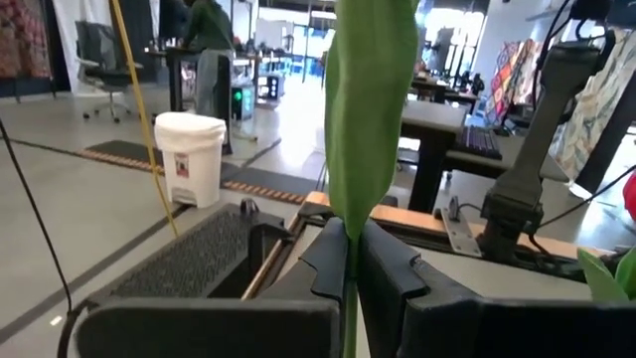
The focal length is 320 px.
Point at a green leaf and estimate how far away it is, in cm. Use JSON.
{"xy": [606, 288], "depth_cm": 15.8}
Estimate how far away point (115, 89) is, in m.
4.00
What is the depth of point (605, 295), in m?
0.16
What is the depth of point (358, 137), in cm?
8.2
